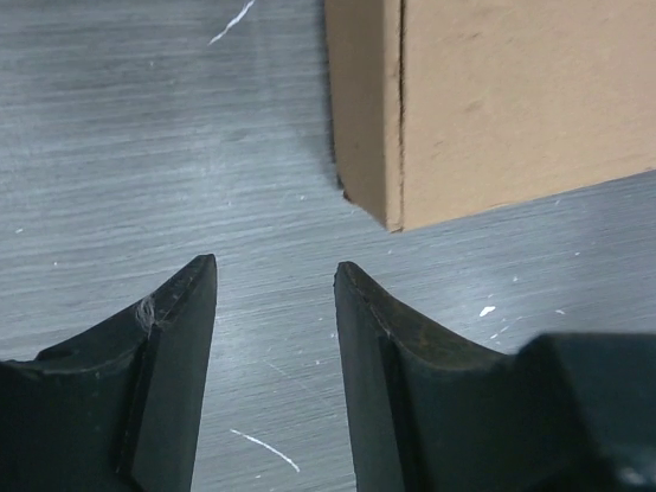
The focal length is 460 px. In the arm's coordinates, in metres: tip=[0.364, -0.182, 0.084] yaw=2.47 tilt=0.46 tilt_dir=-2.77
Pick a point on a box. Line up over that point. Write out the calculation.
Box: at (492, 46)
Going straight down, the gripper lands at: (233, 173)
Offset right in the picture ≈ 0.073 m
Offset up in the picture ≈ 0.063 m
Picture right, in the arm's axes = (cos(yaw), sin(yaw)) = (cos(2.47), sin(2.47)) = (-0.783, 0.622)
Picture up, in the arm's axes = (-sin(yaw), cos(yaw)) = (-0.622, -0.783)
Move = offset right * picture right + offset up * picture up = 0.073 * (-0.783, 0.622) + 0.063 * (-0.622, -0.783) = (-0.096, -0.004) m
New position = tip + move = (0.364, -0.182) + (-0.096, -0.004) = (0.268, -0.186) m
Length of the move = sqrt((-0.096)^2 + (-0.004)^2) = 0.096 m
Lined up to begin with (within 0.02 m)? 0.096 >= 0.02, so no
